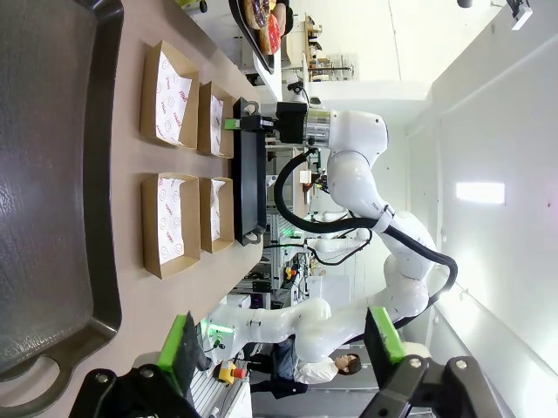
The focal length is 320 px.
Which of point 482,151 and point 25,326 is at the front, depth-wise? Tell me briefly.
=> Comparing point 482,151 with point 25,326, the nearer to the camera is point 25,326.
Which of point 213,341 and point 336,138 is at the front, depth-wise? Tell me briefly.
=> Comparing point 213,341 with point 336,138, the nearer to the camera is point 336,138.
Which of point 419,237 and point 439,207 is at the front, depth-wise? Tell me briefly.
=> Comparing point 419,237 with point 439,207, the nearer to the camera is point 419,237.
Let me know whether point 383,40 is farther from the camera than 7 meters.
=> no
